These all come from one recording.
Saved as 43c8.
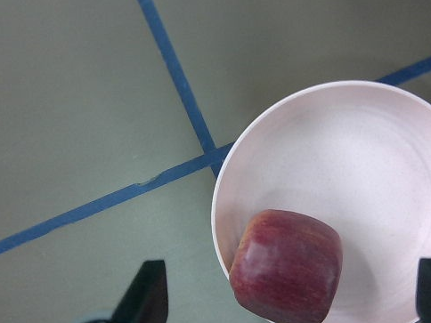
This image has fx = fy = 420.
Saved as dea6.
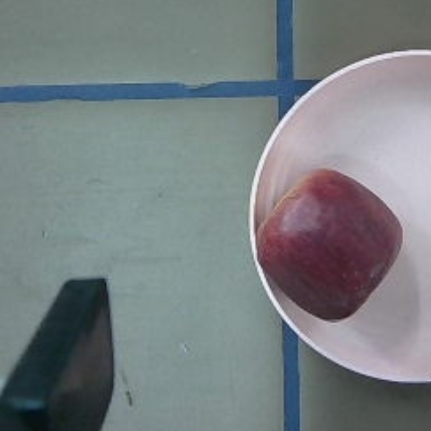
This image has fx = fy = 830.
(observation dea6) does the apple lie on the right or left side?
right

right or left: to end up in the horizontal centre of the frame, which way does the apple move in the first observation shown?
left

